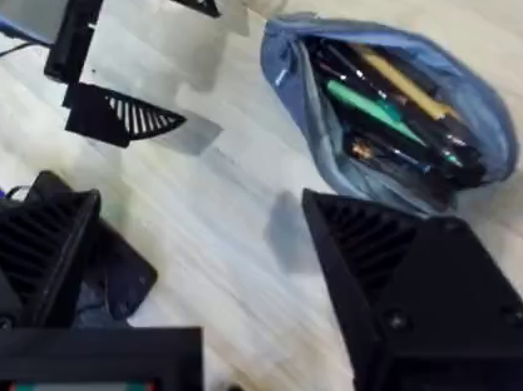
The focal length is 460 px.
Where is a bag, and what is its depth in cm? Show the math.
Position in the image: (390, 128)
Edges: (272, 86), (518, 148)
Size in pixels = sqrt((518 - 272)^2 + (148 - 86)^2) = 254 px
Real size ≈ 19.6 cm
Depth = focal length * real size / size in pixels = 460 * 19.6 / 254 = 35.5 cm
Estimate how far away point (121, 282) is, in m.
0.516
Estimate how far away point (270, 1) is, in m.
0.465
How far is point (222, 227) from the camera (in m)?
0.478
